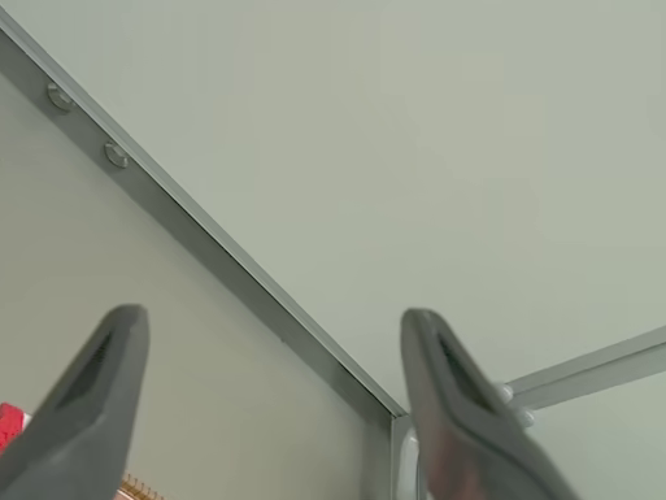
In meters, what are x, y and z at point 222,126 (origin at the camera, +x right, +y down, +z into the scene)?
(-0.121, -0.136, 0.697)

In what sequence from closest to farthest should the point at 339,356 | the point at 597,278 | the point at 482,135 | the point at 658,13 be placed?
the point at 658,13, the point at 482,135, the point at 597,278, the point at 339,356

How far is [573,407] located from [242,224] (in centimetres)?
54.3

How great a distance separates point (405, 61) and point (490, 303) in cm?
33.5

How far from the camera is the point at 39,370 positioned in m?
0.571

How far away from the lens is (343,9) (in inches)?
24.16

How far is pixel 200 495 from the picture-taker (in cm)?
66.9

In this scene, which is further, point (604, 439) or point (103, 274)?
point (604, 439)

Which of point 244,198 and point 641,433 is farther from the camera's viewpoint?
point 641,433

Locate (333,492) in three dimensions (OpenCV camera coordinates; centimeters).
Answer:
(0.1, 33.6, 86.3)

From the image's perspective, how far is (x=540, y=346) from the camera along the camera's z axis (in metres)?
0.863

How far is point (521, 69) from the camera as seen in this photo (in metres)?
0.638

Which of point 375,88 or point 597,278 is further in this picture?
point 597,278

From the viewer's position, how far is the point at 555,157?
69.3 centimetres

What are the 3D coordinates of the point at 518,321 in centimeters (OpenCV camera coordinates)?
(23.5, 9.2, 83.7)

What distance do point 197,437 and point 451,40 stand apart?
1.622ft

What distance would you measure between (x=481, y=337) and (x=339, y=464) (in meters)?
0.271

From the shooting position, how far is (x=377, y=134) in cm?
69.1

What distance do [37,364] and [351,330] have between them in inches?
16.94

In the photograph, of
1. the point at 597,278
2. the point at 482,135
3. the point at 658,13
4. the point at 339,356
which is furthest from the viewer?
the point at 339,356

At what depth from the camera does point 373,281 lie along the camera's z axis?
2.672 ft

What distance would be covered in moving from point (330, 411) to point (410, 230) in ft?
1.096

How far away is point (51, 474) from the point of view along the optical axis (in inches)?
2.79
